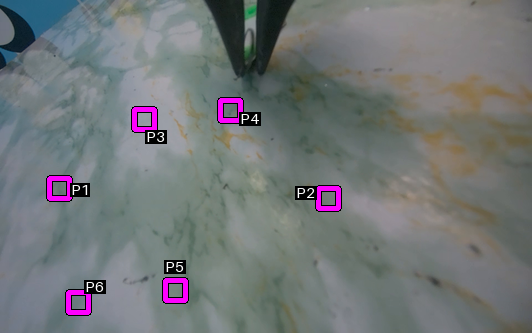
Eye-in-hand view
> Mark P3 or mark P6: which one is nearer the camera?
mark P6
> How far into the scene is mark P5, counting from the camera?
about 6.5 cm
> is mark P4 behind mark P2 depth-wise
yep
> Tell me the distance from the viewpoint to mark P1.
about 11.8 cm
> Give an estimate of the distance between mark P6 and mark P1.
about 7.7 cm
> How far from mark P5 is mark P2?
about 6.0 cm
